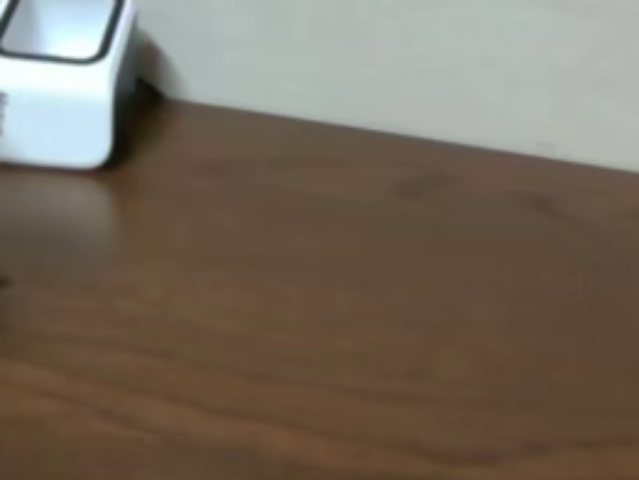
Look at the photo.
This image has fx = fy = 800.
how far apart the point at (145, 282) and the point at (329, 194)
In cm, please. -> Approximately 14.4 centimeters
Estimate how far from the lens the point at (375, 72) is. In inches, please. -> Approximately 22.6 inches
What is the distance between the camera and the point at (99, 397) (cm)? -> Approximately 34.0 centimeters
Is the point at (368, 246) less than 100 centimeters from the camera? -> Yes
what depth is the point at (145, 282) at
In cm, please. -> Approximately 41.2 centimeters
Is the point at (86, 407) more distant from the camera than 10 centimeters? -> Yes
